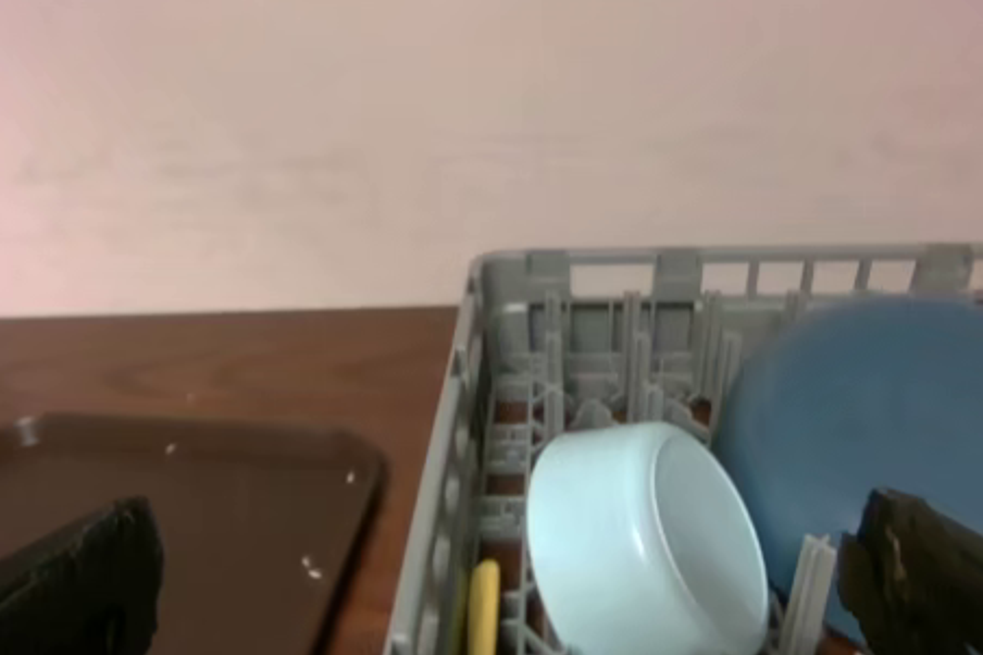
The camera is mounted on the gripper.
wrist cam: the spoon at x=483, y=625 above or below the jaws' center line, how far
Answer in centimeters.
down 20.2
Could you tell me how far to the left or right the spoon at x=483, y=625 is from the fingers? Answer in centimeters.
left 0.6
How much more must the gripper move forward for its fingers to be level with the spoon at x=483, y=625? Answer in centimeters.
16.0
